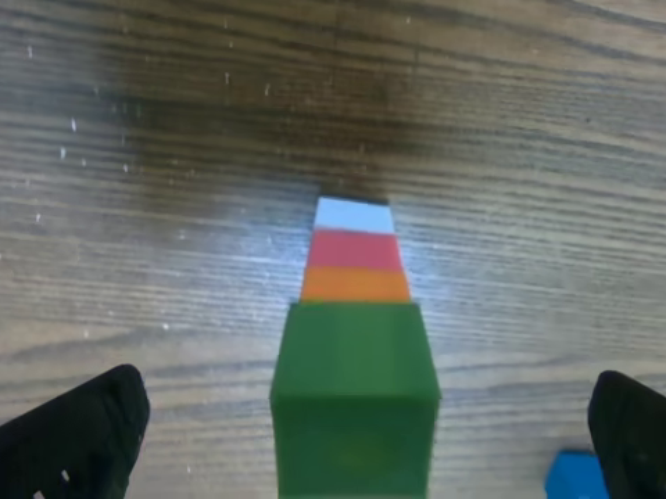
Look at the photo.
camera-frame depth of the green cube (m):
0.077
